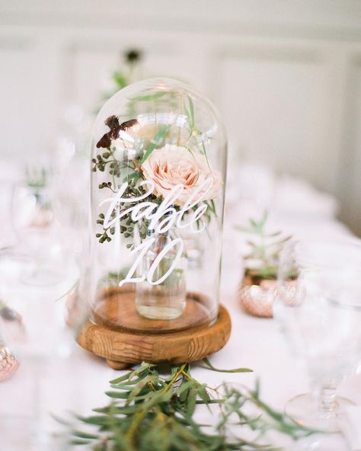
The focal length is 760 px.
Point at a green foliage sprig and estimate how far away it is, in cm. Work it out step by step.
Pixel: (263, 247)
Opposite edges: (263, 212), (268, 278)
Size in the image = √((268 - 263)² + (278 - 212)²) = 66 px
Actual size ≈ 8.0 cm
Distance = focal length × actual size / size in the image = 760 × 8.0 / 66 = 92.1 cm
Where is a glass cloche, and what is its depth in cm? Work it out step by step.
Pixel: (155, 209)
Opposite edges: (153, 332), (160, 78)
Size in the image = √((160 - 153)² + (332 - 78)²) = 254 px
Actual size ≈ 24.2 cm
Distance = focal length × actual size / size in the image = 760 × 24.2 / 254 = 72.4 cm
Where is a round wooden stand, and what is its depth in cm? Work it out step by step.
Pixel: (151, 334)
Opposite edges: (80, 334), (229, 334)
Size in the image = 229 - 80 = 149 px
Actual size ≈ 13.5 cm
Distance = focal length × actual size / size in the image = 760 × 13.5 / 149 = 68.9 cm
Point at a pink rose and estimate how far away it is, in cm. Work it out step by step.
Pixel: (181, 173)
Opposite edges: (145, 161), (219, 186)
Size in the image = √((219 - 145)² + (186 - 161)²) = 78 px
Actual size ≈ 7.2 cm
Distance = focal length × actual size / size in the image = 760 × 7.2 / 78 = 70.2 cm
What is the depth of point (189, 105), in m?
0.749
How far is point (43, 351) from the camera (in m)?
0.560
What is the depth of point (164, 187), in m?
0.681
